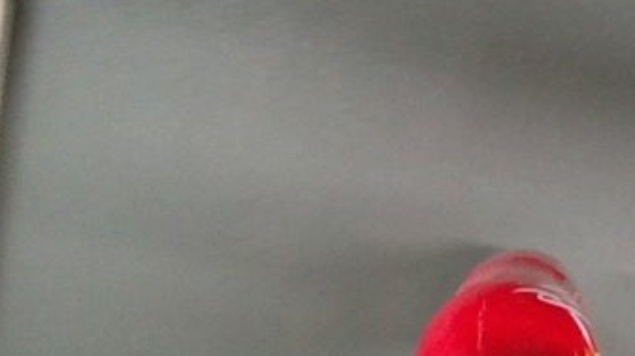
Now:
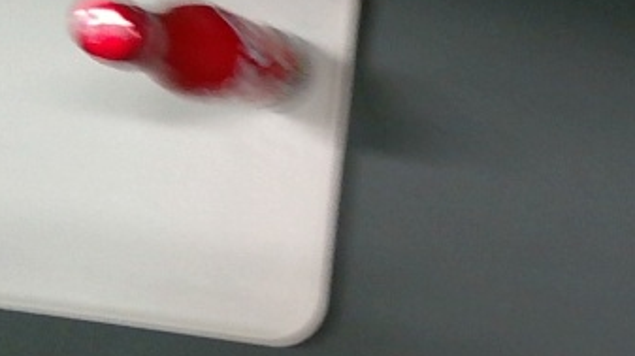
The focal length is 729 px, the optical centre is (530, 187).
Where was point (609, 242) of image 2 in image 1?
[312, 338]
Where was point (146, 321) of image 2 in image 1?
out of view
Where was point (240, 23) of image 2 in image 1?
out of view
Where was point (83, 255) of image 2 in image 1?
out of view
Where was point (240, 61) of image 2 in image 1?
out of view
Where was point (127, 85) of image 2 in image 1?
out of view
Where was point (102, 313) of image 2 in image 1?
out of view
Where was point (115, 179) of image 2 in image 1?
out of view
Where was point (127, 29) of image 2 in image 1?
out of view
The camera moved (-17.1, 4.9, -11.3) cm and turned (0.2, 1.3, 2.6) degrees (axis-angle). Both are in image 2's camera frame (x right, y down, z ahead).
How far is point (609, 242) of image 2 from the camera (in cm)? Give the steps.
Match in image 1: (312, 338)
Lens distortion: small
Corrected for the turn = (312, 338) rotated by (-0.2, -1.3, -2.6) degrees = (301, 352)
Disparity in x = 301 - 609 = -308 px
Pixels from centre = 301 - 530 = -229 px
Depth = (focal length * move right - pixels from centre * move ahead) / disparity = (729 * (-17.1) - (-229) * (-11.3)) / (-308) = (-12465.9 - 2587.7) / (-308) = -15053.6 / (-308) = 48.9 cm
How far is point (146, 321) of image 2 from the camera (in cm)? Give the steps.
Match in image 1: out of view, so can't triangulate
Estimated depth ≈ 49.1 cm
